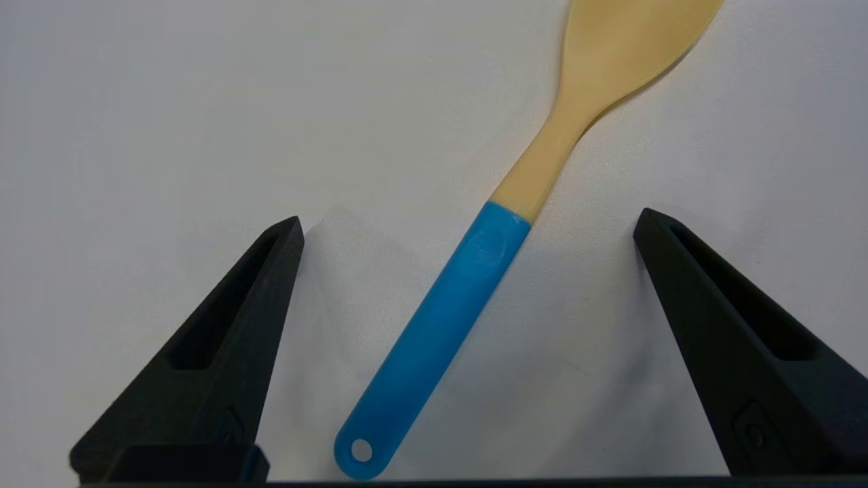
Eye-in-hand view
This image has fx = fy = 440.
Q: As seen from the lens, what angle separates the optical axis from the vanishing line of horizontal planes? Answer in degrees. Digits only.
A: 79
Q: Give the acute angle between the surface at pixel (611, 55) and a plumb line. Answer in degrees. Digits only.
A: 86
